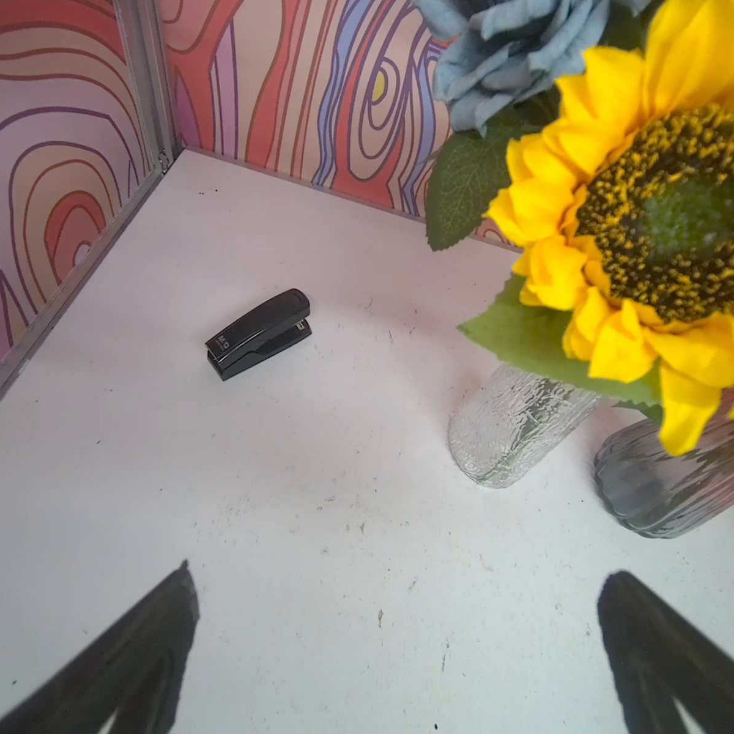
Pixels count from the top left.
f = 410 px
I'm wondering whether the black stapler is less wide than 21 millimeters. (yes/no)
no
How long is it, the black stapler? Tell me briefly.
close to 101 millimeters
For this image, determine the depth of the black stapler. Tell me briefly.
About 383 millimeters.
